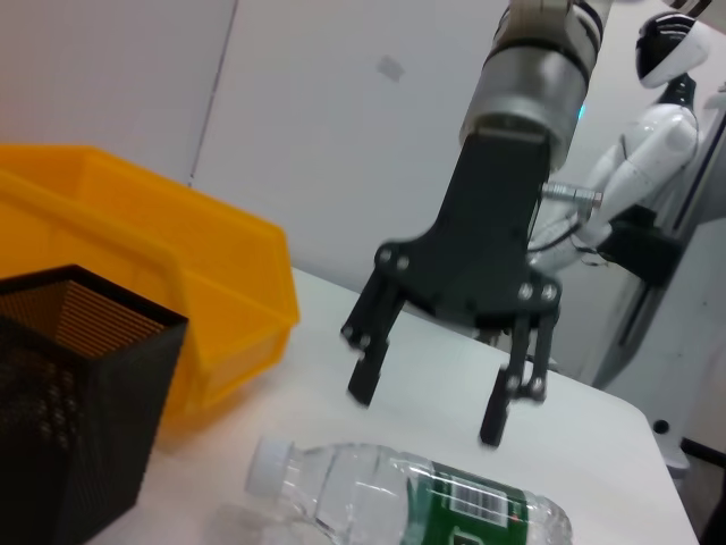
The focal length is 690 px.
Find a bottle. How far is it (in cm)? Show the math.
Position in the image: (420, 500)
Edge pixels: (250, 493), (532, 493)
Span in the image = 532 − 250 = 282 px
Physical span ≈ 15.5 cm
Depth = focal length × physical span ÷ span in the image = 690 × 15.5 ÷ 282 = 37.9 cm
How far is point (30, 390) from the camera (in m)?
0.28
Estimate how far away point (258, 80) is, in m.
0.84
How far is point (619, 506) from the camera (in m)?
0.55
